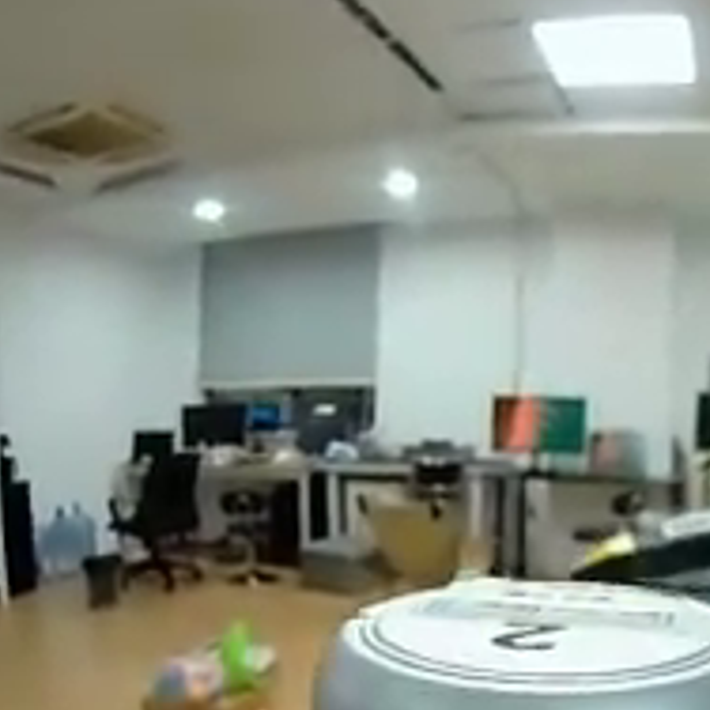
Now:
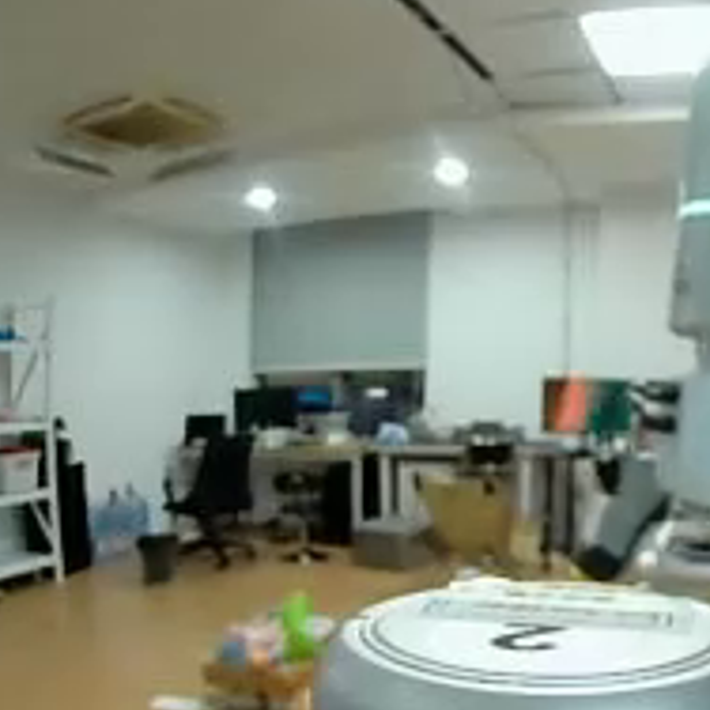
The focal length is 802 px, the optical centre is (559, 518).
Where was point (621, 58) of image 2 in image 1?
[574, 68]
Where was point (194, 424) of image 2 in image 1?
[141, 442]
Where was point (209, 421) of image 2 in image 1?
[156, 438]
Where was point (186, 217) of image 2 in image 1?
[133, 229]
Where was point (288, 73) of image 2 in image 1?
[234, 83]
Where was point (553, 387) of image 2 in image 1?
[503, 405]
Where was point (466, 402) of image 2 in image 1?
[416, 420]
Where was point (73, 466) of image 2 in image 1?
[18, 484]
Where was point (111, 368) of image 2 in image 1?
[57, 384]
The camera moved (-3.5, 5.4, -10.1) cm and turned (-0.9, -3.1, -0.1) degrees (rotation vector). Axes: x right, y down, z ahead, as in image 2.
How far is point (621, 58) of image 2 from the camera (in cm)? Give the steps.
Match in image 1: (574, 68)
Lens distortion: too large to triangulate
Depth by eye ≈ 310.2 cm
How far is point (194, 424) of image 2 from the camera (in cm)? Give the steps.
Match in image 1: (141, 442)
Lens distortion: too large to triangulate
Depth by eye ≈ 561.7 cm
